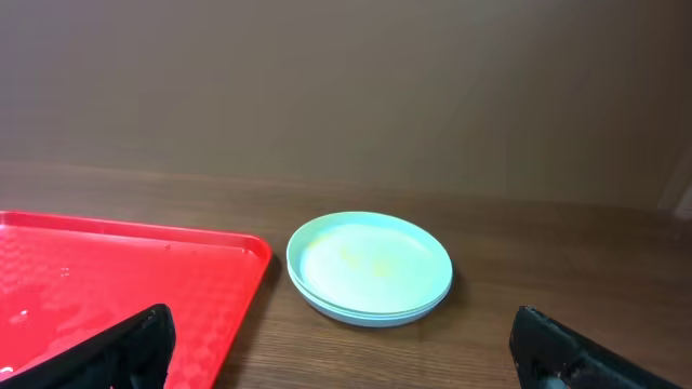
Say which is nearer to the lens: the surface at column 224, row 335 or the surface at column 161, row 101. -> surface at column 224, row 335
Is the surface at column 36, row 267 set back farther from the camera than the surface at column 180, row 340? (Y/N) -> Y
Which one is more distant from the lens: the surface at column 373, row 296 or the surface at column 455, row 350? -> surface at column 373, row 296
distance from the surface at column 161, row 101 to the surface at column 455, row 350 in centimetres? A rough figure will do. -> 57
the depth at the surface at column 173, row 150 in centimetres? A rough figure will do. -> 62
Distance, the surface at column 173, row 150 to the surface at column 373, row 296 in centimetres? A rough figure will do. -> 46
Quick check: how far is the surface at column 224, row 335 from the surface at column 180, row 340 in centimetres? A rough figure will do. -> 4
